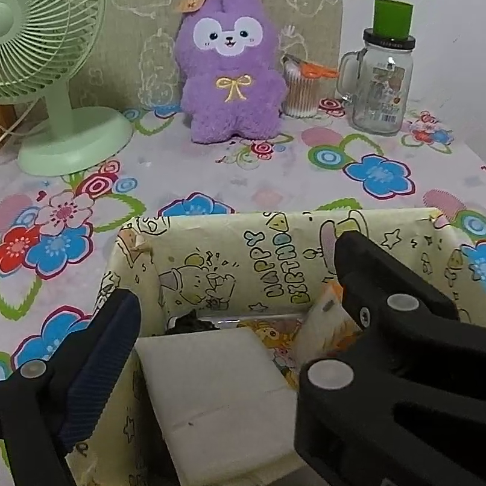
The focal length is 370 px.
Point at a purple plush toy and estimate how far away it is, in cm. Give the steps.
Pixel: (232, 69)
Endpoints: (180, 71), (277, 59)
Apparent span = sqrt((277 - 180)^2 + (71 - 59)^2) = 98 px
Actual span: about 13.2 cm
Distance = focal length * actual span / apparent span = 370 * 13.2 / 98 = 49.8 cm
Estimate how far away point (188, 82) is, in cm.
47.0
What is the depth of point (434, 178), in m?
0.428
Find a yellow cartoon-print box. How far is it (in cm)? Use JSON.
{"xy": [259, 250], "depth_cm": 22.1}
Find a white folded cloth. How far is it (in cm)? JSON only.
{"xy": [211, 395], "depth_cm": 15.4}
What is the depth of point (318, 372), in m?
0.062
